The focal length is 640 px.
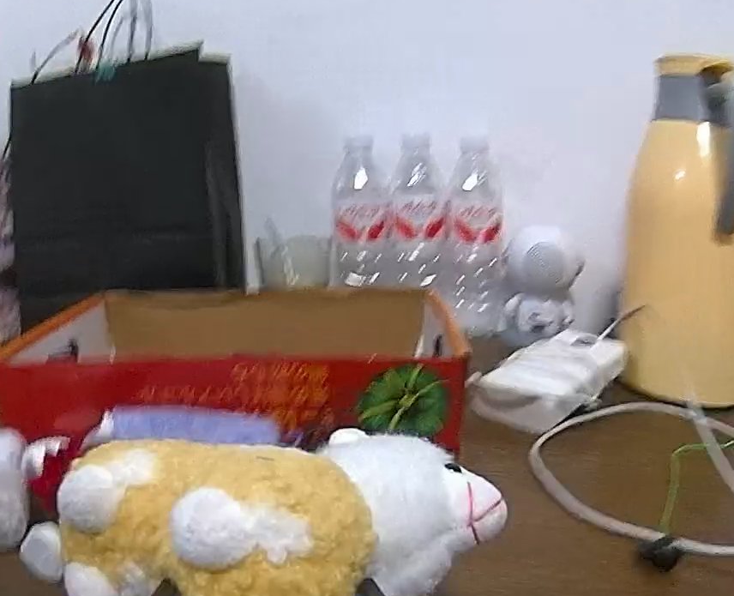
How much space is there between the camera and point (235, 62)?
718 mm

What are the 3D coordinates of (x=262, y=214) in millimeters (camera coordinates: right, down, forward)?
(-121, -101, 756)

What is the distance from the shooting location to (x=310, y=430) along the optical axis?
15.28 inches

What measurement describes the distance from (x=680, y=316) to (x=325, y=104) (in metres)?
0.44

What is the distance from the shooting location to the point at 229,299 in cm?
60.4

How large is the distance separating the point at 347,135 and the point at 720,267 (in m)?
0.41

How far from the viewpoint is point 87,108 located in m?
0.64

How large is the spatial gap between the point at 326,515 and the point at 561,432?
367mm

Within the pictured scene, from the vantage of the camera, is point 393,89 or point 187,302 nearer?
point 187,302

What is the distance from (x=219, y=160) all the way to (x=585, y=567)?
53.7 centimetres

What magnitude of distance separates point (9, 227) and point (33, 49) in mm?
252

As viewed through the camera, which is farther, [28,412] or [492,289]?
[492,289]

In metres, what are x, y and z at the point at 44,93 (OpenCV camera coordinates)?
(-0.349, -0.252, 0.638)

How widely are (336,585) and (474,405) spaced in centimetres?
38.5

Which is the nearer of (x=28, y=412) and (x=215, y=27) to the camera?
(x=28, y=412)

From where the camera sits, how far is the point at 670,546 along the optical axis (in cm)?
28.7

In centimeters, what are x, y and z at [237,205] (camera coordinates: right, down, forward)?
(-14.7, -11.0, 73.0)

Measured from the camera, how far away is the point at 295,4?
2.290 ft

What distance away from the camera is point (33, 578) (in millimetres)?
266

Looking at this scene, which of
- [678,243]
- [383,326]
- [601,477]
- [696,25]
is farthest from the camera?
[696,25]

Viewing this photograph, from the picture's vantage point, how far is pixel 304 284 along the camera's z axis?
0.74 metres

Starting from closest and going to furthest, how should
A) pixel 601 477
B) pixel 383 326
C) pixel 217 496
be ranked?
pixel 217 496
pixel 601 477
pixel 383 326

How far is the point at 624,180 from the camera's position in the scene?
71.1 cm
